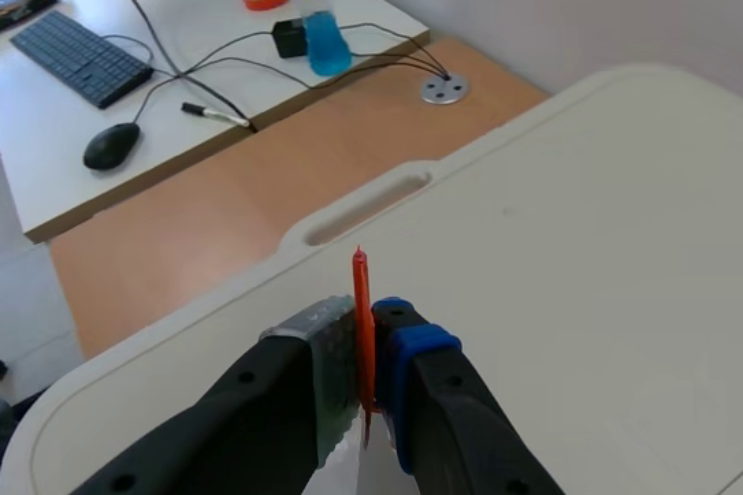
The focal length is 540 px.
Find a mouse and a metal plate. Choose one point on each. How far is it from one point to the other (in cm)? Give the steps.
Mouse: pixel (107, 151), depth ~ 77.6 cm
Metal plate: pixel (439, 90), depth ~ 79.2 cm
Offset in the image plane ~ 49.6 cm
Depth offset = 79.2 - 77.6 = 1.6 cm
Distance = sqrt(offset in the image plane**2 + depth offset**2) = sqrt(49.6**2 + 1.6**2) = 49.6 cm
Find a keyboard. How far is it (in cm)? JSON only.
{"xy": [86, 62], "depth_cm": 94.8}
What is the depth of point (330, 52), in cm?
82.8
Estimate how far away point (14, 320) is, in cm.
160.9
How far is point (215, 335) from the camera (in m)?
0.326
